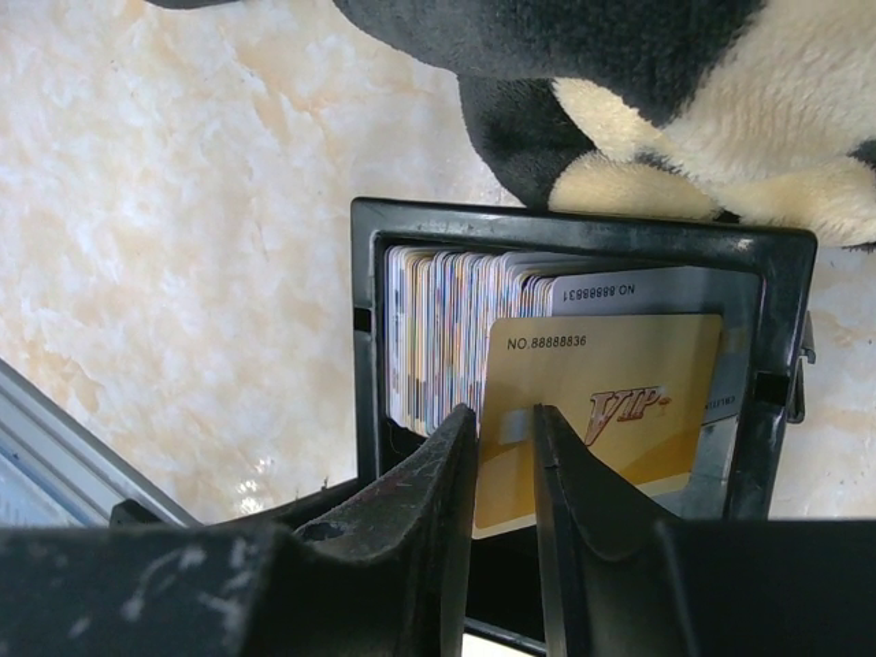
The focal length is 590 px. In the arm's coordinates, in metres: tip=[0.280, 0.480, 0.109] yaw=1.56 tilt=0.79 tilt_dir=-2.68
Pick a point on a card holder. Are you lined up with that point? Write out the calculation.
Card holder: at (771, 253)
Spot straight below the gripper: (507, 413)
Error right in the picture ≈ 0.058 m
Error up in the picture ≈ 0.042 m
Picture right, in the arm's axes = (cos(yaw), sin(yaw)) = (cos(1.56), sin(1.56)) = (0.011, 1.000)
Picture up, in the arm's axes = (-sin(yaw), cos(yaw)) = (-1.000, 0.011)
Move = error right × picture right + error up × picture up = 0.058 × (0.011, 1.000) + 0.042 × (-1.000, 0.011) = (-0.041, 0.058) m
Goal = tip + move = (0.280, 0.480) + (-0.041, 0.058) = (0.239, 0.538) m
Length of the move = √((-0.041)² + 0.058²) = 0.071 m
Lined up (within 0.02 m)? 0.071 ≥ 0.02, so no
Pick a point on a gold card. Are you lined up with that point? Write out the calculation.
Gold card: at (617, 368)
Spot straight below the gripper: (507, 413)
Error right in the picture ≈ 0.025 m
Error up in the picture ≈ 0.012 m
Picture right, in the arm's axes = (cos(yaw), sin(yaw)) = (cos(1.56), sin(1.56)) = (0.011, 1.000)
Picture up, in the arm's axes = (-sin(yaw), cos(yaw)) = (-1.000, 0.011)
Move = error right × picture right + error up × picture up = 0.025 × (0.011, 1.000) + 0.012 × (-1.000, 0.011) = (-0.012, 0.025) m
Goal = tip + move = (0.280, 0.480) + (-0.012, 0.025) = (0.268, 0.505) m
Length of the move = √((-0.012)² + 0.025²) = 0.028 m
Lined up (within 0.02 m)? 0.028 ≥ 0.02, so no
